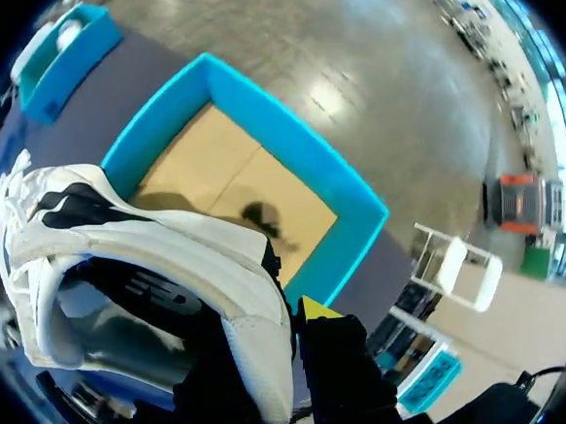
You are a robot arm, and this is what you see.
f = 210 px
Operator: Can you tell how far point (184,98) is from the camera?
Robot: 0.262 meters
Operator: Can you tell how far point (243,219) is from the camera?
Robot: 0.371 meters
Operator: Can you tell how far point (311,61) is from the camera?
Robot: 1.242 meters
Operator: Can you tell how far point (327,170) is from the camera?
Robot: 0.302 meters
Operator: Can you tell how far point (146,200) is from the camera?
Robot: 0.321 meters
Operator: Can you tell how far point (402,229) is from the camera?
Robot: 1.450 meters
